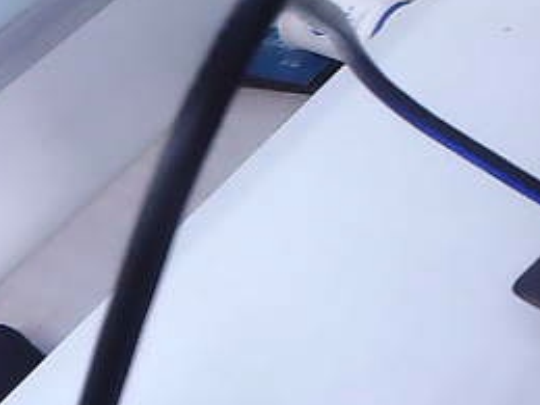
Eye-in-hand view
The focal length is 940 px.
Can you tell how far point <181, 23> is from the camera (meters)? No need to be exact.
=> 0.82 m
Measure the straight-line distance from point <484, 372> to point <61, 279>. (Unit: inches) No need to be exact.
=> 16 in
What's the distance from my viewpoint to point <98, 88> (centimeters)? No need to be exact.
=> 78 cm
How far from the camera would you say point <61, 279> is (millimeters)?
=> 704 mm
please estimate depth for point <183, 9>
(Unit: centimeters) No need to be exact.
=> 82 cm
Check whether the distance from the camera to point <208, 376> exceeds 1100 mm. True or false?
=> false
